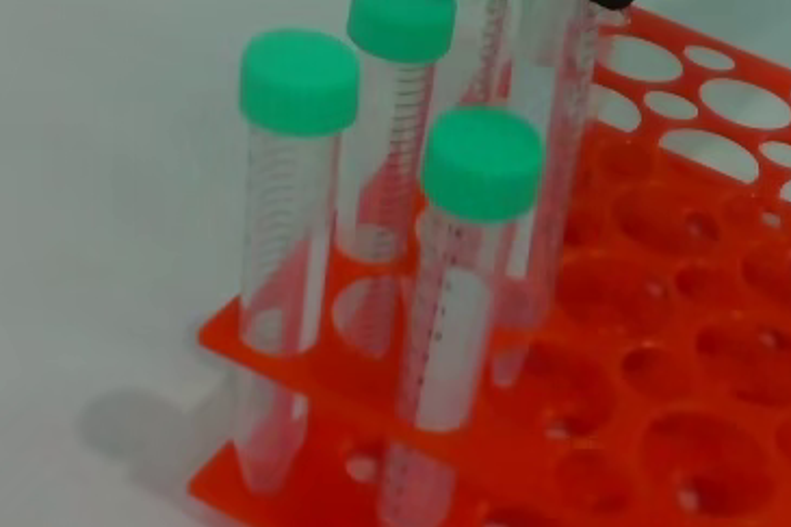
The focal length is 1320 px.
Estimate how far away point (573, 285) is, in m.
0.311
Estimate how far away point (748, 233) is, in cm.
34.1
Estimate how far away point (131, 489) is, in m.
0.295
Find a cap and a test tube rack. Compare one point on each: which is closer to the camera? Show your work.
Cap: pixel (297, 70), depth ≈ 22.9 cm
Test tube rack: pixel (755, 476), depth ≈ 27.2 cm
Compare the depths: 22.9 < 27.2
Closer to the camera: cap
